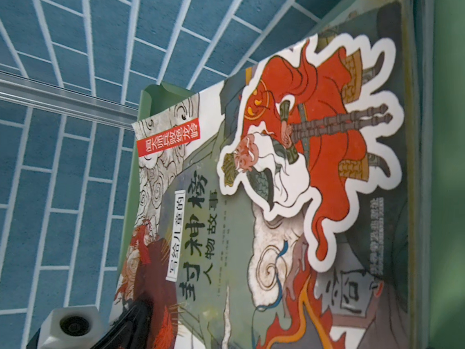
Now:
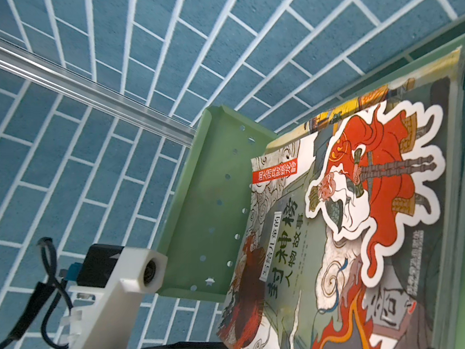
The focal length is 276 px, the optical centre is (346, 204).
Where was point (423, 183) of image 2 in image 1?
[377, 140]
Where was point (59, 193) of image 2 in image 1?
[20, 207]
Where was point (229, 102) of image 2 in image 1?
[181, 77]
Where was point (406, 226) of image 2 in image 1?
[360, 195]
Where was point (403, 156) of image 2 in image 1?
[348, 108]
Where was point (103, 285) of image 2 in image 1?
moved
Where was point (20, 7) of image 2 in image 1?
out of view
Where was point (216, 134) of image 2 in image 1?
hidden
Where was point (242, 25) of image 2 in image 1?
out of view
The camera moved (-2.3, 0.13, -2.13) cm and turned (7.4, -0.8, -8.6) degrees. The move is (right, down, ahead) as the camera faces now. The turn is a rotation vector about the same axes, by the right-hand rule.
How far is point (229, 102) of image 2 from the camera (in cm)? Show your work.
Match in image 1: (181, 77)
Lens distortion: small, but non-square pixels can throw off triangulation
Estimated depth ≈ 48.9 cm
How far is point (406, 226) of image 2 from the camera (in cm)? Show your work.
Match in image 1: (360, 195)
Lens distortion: small
Without the rotation = (360, 195) rotated by (-7.4, 0.8, 8.6) degrees = (362, 233)
Disparity in x = 362 - 406 = -44 px
Pixels from centre = 362 - 346 = 16 px
Depth = (focal length × move right - pixels from centre × move ahead) / disparity = (276 × (-2.3) - 16 × (-2.13)) / (-44) = (-634.8 - (-34.08)) / (-44) = -600.72 / (-44) = 13.7 cm
